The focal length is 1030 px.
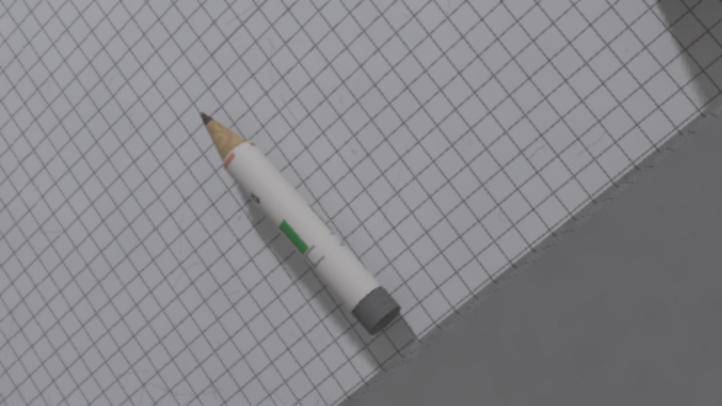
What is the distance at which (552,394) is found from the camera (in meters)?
1.068

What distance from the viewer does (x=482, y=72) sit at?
41.6cm

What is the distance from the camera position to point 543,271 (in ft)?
3.506

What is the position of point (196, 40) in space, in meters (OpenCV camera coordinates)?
(-0.074, -0.073, 0.471)

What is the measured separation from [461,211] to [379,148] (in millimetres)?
45

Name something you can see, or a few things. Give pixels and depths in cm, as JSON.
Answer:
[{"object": "marker", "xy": [304, 228], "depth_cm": 43.2}]

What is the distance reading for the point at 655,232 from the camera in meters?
1.021

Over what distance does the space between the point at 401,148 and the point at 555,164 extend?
0.066 metres

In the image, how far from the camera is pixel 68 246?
1.649ft

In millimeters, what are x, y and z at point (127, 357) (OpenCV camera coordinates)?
(-110, 72, 490)

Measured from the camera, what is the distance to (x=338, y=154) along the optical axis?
443mm

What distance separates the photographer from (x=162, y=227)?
481 millimetres

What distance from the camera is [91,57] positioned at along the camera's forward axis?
1.622 ft

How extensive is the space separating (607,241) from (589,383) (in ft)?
0.485
